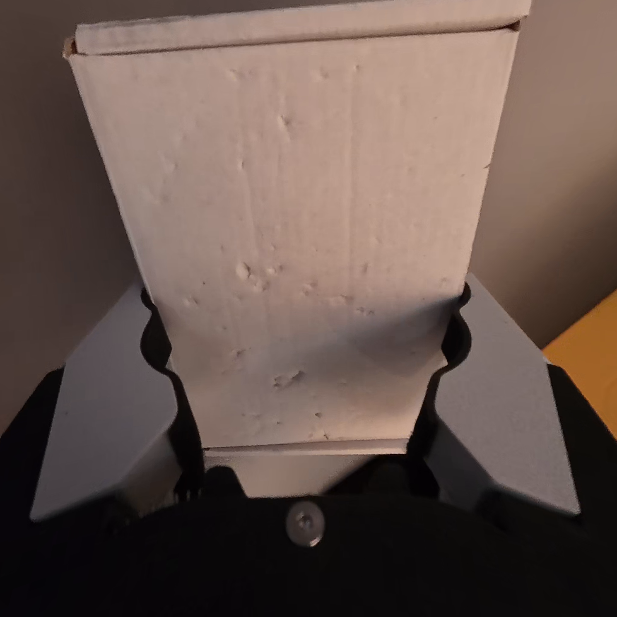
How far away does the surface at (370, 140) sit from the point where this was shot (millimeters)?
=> 84 mm.
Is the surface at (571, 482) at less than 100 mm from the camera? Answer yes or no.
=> Yes.
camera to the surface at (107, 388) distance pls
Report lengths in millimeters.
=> 79 mm.
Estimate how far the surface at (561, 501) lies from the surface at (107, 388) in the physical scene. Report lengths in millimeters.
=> 93 mm.
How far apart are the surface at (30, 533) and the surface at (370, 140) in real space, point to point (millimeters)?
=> 104 mm.
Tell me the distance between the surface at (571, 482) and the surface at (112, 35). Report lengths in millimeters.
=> 128 mm.
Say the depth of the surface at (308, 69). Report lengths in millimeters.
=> 75 mm.
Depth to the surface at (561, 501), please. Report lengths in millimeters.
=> 58 mm.
